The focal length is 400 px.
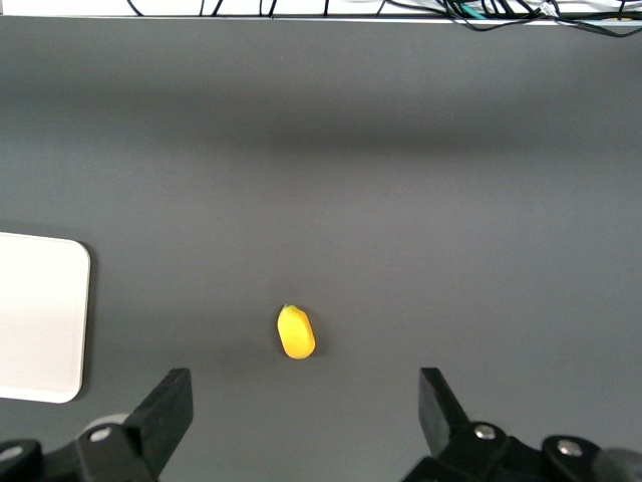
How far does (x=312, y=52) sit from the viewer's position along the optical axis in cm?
59.8

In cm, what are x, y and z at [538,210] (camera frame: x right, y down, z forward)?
(31.8, -4.2, 60.2)

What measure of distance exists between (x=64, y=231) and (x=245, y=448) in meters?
0.429

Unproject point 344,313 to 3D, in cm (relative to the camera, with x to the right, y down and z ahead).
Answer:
(2.6, 11.5, 60.7)

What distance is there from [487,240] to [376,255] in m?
0.168

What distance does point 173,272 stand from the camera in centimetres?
60.5

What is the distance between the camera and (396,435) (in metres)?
0.618

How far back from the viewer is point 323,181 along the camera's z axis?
60.0cm

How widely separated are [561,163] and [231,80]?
0.510 m

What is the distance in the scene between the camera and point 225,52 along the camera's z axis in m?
0.597

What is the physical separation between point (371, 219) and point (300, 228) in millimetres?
108

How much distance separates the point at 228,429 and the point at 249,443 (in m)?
0.039

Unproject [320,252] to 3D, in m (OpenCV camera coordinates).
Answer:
(-0.010, 0.022, 0.604)

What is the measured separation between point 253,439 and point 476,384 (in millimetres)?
355

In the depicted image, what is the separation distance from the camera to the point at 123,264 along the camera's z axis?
0.604m

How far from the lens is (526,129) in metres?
0.599

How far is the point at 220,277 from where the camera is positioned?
60.4 centimetres

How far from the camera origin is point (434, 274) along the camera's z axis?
60.4 centimetres
